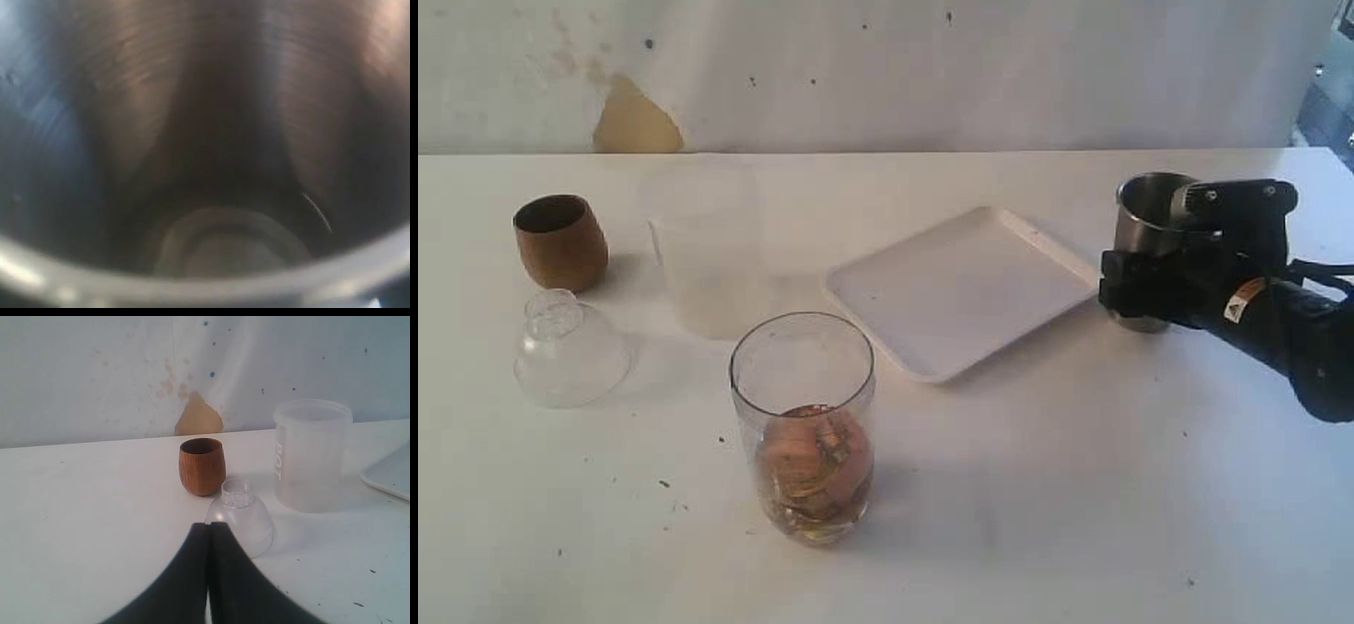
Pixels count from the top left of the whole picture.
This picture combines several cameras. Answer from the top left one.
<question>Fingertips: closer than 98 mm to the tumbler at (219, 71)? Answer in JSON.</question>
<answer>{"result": true}</answer>
